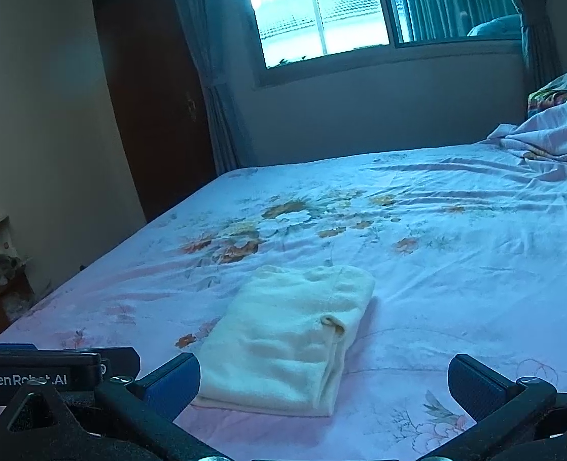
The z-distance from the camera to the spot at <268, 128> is 91.8 in.
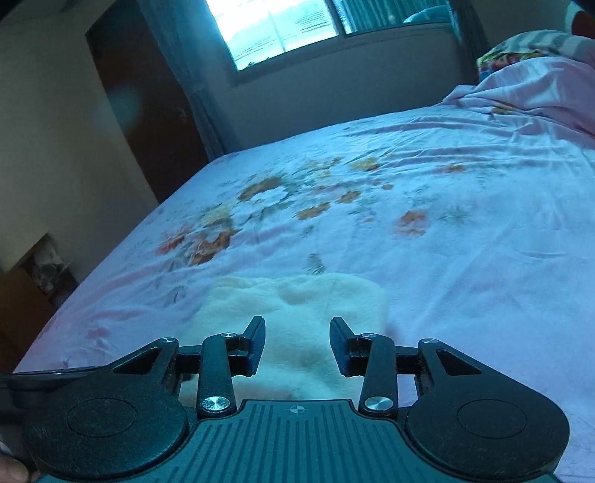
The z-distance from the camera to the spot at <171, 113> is 74.9 in.
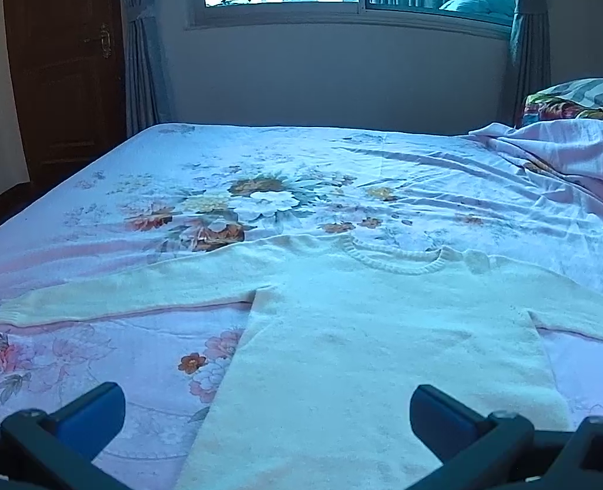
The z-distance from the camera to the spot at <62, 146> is 92.0 in.
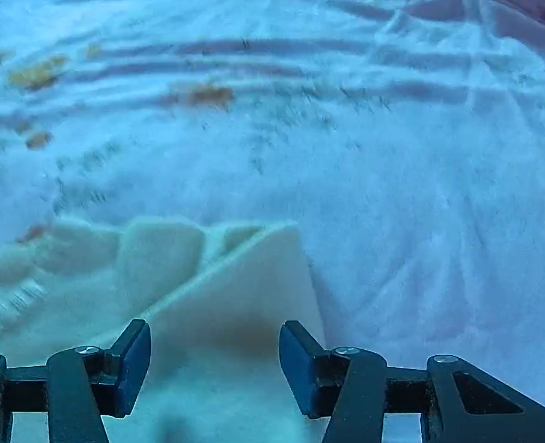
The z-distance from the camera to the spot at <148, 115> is 12.0 in.
